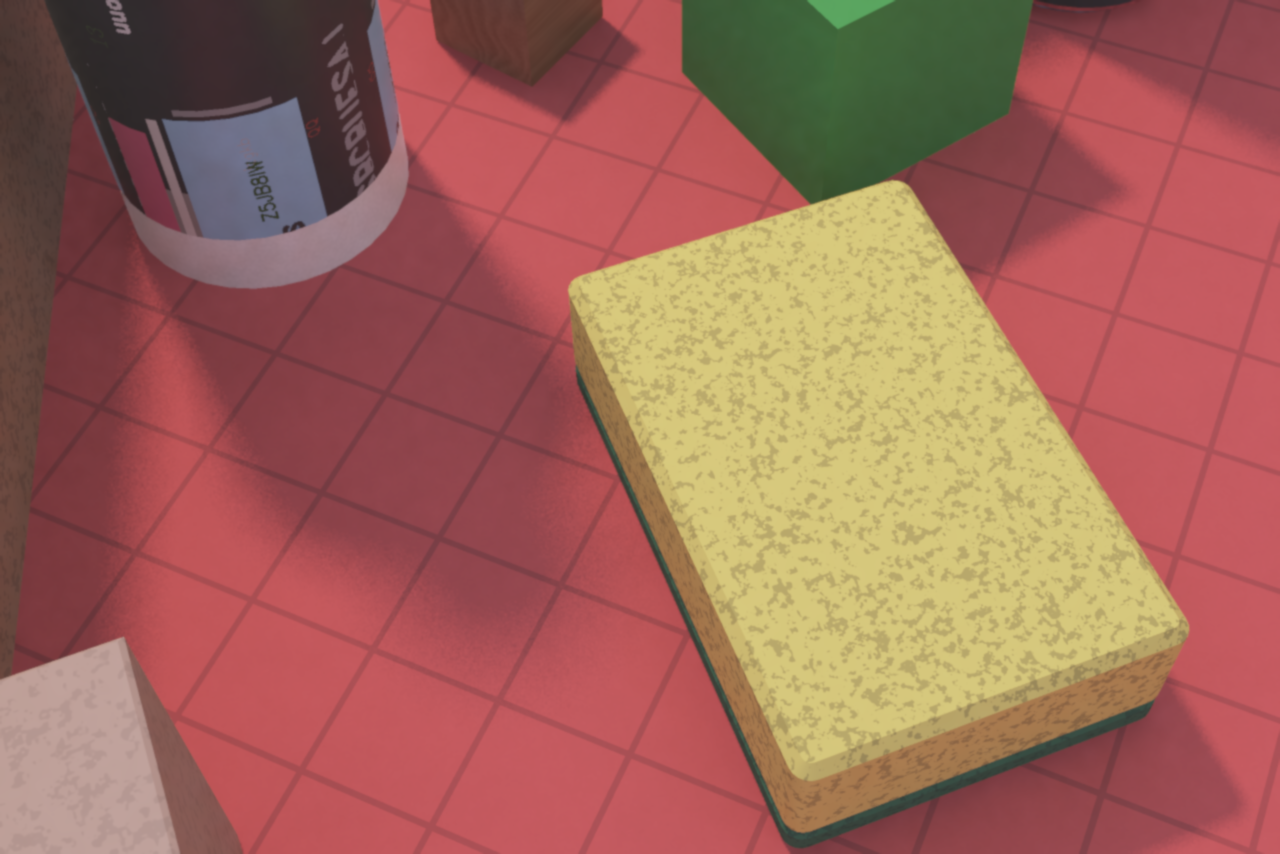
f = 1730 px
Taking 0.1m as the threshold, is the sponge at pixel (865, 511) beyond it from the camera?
Yes.
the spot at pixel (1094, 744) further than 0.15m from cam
Yes.
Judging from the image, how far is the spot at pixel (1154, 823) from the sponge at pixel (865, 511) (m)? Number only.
0.070
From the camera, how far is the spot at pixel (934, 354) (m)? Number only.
0.300
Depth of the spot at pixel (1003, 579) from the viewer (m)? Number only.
0.274
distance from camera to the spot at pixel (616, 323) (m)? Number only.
0.305
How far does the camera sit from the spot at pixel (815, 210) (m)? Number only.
0.319
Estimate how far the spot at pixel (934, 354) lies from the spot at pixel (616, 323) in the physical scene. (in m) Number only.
0.056
